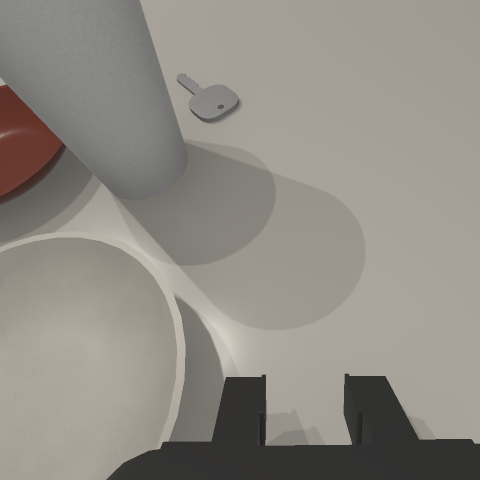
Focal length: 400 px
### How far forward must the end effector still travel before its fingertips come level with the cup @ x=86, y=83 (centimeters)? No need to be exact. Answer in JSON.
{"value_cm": 3}

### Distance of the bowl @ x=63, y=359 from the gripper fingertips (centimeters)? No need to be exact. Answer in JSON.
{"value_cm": 10}

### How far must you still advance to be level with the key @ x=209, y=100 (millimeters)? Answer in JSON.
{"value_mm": 132}

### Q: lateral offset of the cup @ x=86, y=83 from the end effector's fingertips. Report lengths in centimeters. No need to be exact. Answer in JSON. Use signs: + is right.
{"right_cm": -8}

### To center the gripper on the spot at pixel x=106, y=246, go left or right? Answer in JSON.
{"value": "left"}

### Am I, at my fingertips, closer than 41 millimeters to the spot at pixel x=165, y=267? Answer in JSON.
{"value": false}

